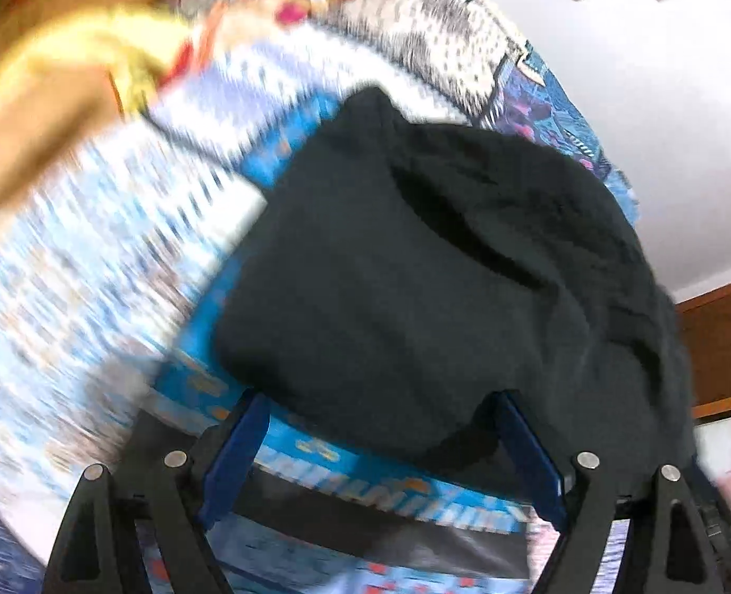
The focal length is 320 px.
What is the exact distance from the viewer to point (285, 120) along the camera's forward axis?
7.79 inches

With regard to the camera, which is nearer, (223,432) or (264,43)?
(223,432)

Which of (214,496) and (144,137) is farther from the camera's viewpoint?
(144,137)

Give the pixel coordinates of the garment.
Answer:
[433, 295]

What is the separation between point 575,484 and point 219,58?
311 mm

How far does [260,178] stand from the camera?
17.8 centimetres

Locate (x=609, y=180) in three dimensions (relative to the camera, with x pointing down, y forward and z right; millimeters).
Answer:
(-241, 477, 483)

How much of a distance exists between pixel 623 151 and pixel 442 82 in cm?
121.7

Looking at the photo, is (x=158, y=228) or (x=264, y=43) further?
(x=264, y=43)

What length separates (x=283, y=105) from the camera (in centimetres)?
20.1

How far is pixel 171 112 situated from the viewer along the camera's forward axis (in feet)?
0.518

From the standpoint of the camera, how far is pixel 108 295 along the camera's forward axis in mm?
113

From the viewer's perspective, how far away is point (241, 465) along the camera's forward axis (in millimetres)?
80

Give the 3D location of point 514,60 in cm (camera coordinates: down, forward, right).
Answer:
(-36.4, 35.5, 22.0)

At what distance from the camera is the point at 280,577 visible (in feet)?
0.326

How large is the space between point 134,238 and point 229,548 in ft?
0.493

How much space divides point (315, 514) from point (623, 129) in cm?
144.8

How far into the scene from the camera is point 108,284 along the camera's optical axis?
113 millimetres
